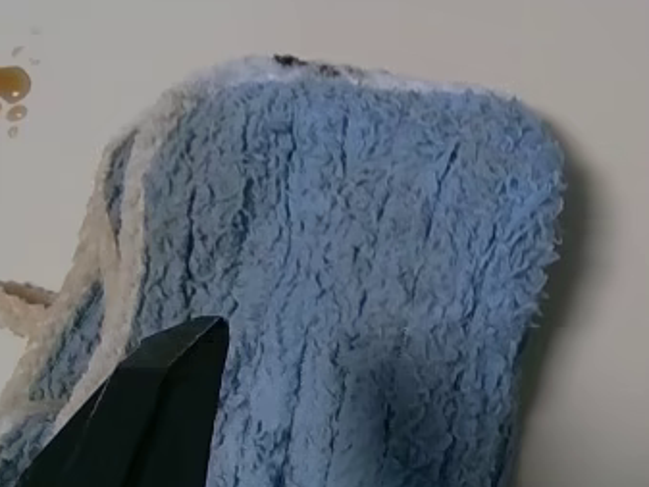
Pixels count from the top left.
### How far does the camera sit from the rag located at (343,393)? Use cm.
The camera sees the rag located at (343,393) at a depth of 15.7 centimeters.

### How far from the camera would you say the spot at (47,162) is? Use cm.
In camera coordinates, the spot at (47,162) has a depth of 23.6 centimeters.

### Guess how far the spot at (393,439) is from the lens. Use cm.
In camera coordinates, the spot at (393,439) has a depth of 15.2 centimeters.

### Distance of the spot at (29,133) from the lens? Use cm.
The camera is separated from the spot at (29,133) by 24.4 centimeters.

